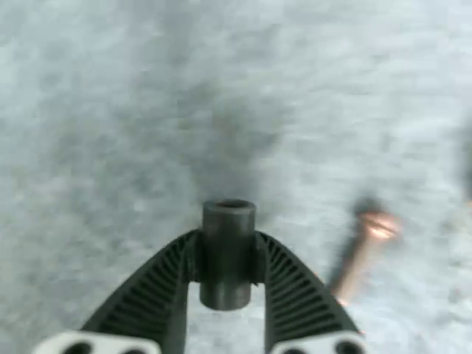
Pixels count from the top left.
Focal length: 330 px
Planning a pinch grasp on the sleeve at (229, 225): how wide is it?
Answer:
1.8 centimeters
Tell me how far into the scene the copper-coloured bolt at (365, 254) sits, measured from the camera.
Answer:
16.2 centimeters
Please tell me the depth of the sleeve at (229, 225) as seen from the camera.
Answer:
11.4 centimeters
